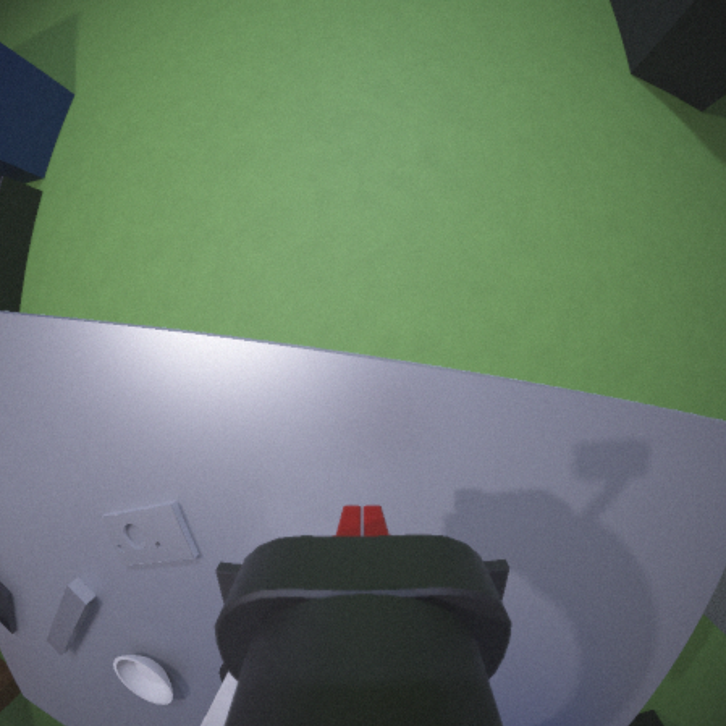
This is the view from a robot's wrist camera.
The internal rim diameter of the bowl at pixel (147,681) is 2.9 in.
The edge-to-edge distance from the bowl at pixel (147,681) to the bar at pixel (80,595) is 2.5 in.
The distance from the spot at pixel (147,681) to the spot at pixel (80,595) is 5.7 in.
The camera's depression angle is 86 deg.
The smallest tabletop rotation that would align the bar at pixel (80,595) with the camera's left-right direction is 51 deg.
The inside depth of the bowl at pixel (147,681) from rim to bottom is 0.8 in.
